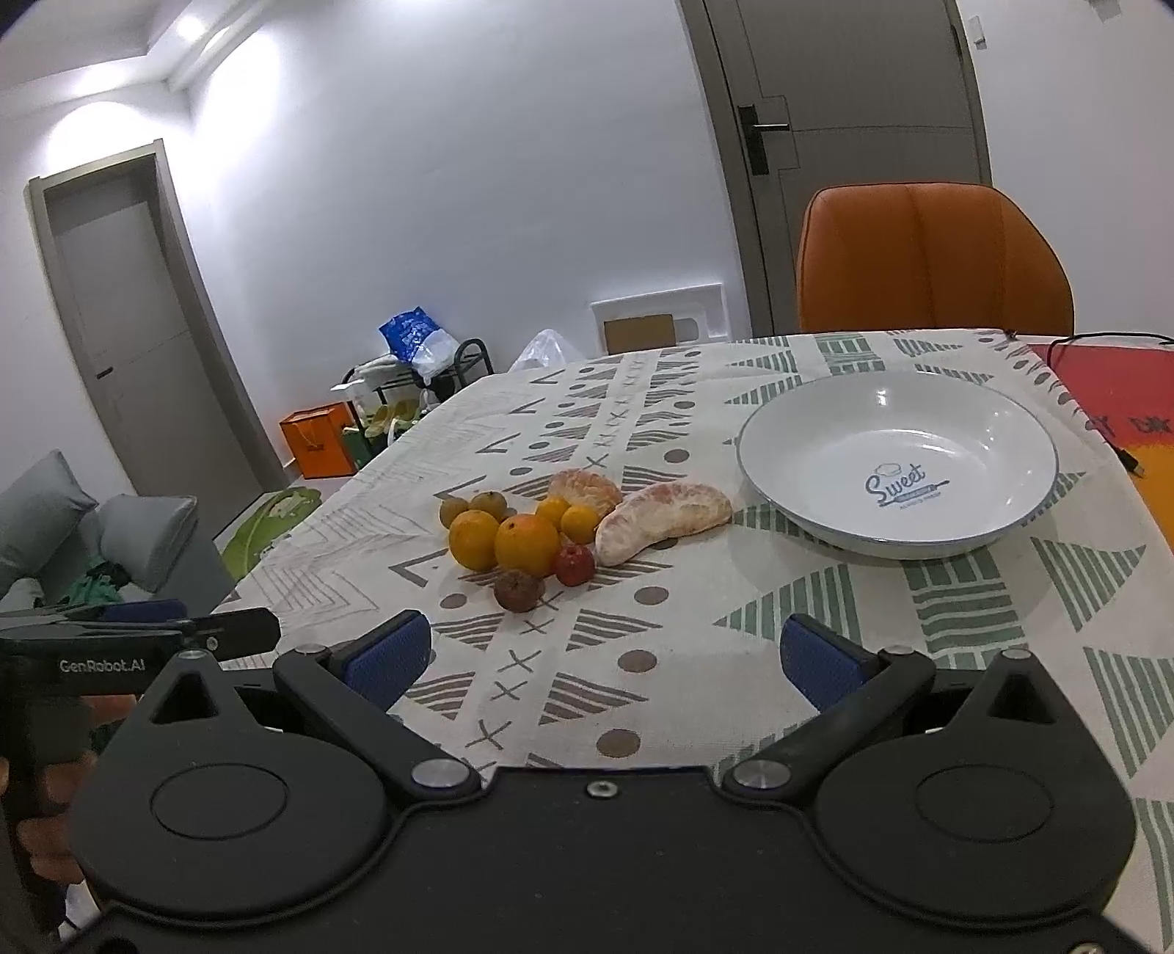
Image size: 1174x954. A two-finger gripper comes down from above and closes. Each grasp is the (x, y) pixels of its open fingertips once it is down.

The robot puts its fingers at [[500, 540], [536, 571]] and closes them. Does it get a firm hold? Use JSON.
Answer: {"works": false, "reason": "blocked"}

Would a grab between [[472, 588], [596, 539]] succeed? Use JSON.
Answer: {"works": true}

